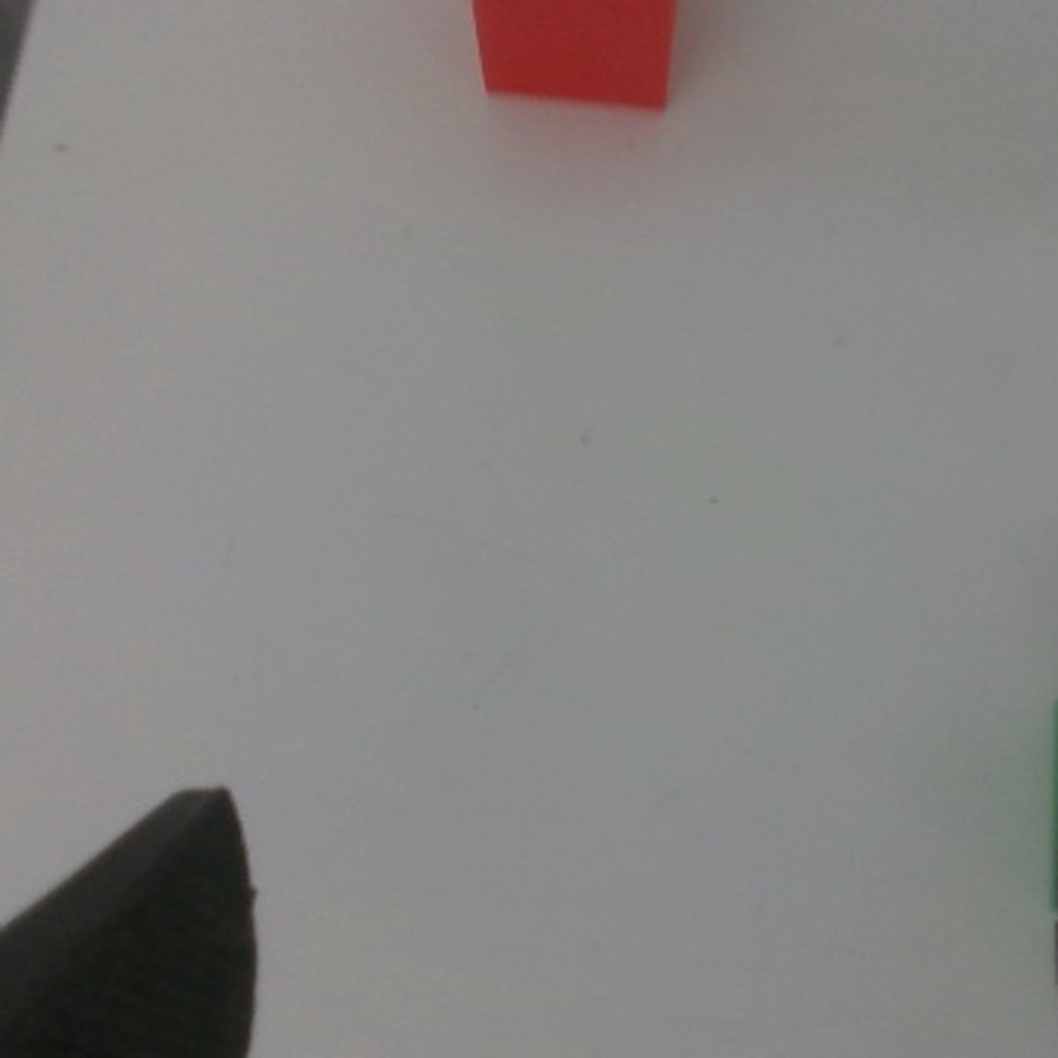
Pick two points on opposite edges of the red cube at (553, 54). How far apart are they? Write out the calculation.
Actual size ≈ 4.9 cm
Edge pixels: (483, 54), (668, 54)
Apparent size = 668 - 483 = 185 px
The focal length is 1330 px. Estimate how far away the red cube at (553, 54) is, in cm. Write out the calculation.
Depth = focal length × actual size / apparent size = 1330 × 4.9 / 185 = 35.2 cm
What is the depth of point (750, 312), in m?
0.351
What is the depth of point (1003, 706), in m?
0.325
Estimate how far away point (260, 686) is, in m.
0.328
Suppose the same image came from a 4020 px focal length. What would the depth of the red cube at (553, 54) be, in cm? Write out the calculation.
Depth = focal length × actual size / apparent size = 4020 × 4.9 / 185 = 106.5 cm
